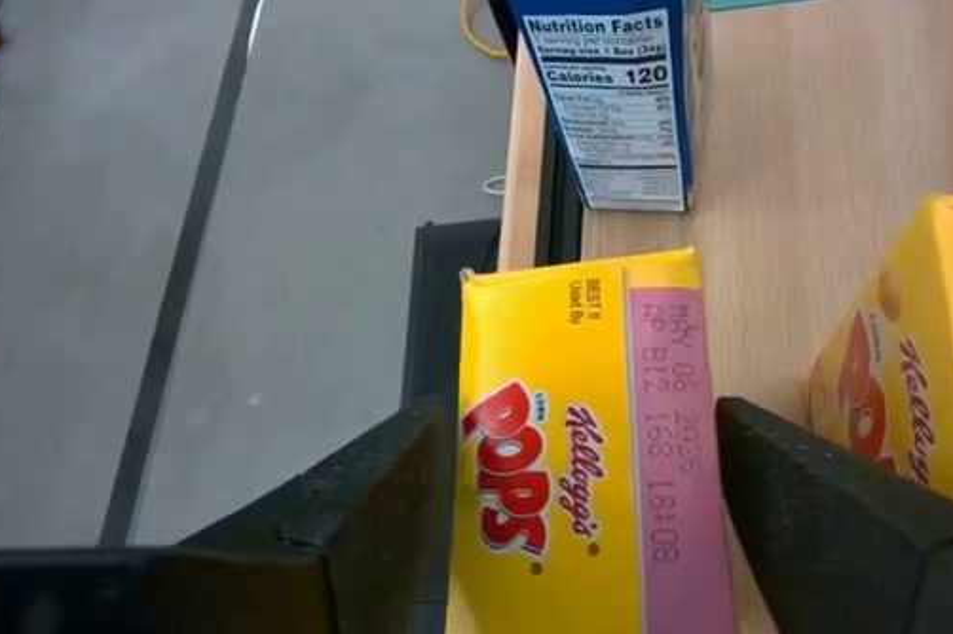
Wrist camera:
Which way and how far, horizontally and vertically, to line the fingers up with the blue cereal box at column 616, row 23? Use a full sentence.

Move 0.011 m to the right and 0.071 m up to align with the blue cereal box.

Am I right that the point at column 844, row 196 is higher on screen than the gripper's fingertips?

Yes.

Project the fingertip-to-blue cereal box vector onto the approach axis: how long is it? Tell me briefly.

0.066 m along the approach axis.

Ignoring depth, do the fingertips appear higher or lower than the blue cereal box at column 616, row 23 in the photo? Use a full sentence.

In the photo, the fingertips appear lower than the blue cereal box at column 616, row 23.

